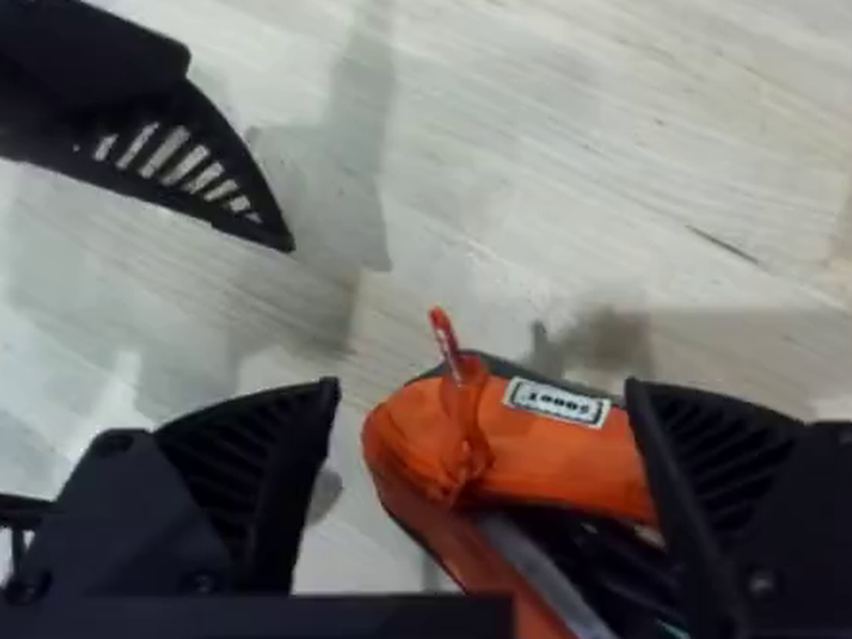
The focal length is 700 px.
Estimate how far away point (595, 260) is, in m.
0.296
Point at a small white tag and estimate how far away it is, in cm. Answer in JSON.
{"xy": [531, 397], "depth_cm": 25.5}
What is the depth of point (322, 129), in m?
0.322
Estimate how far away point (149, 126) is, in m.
0.207
